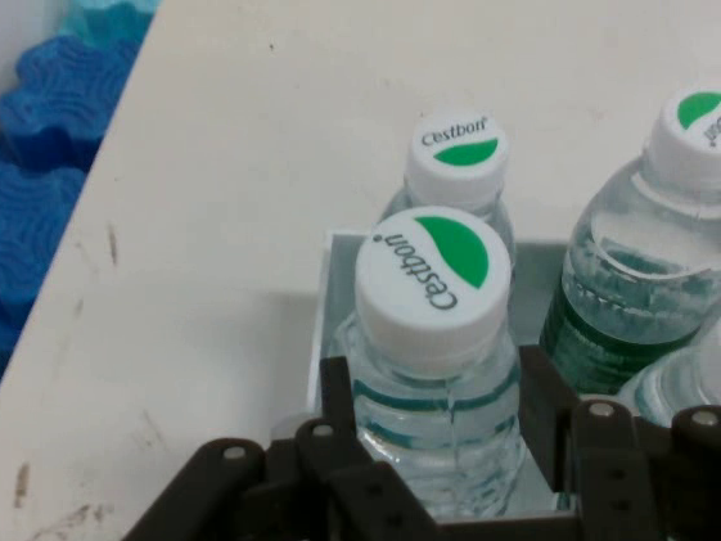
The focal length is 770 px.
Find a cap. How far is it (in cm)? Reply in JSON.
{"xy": [459, 147], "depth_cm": 24.2}
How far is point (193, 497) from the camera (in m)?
0.13
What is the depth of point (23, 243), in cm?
55.8
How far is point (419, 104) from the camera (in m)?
0.53
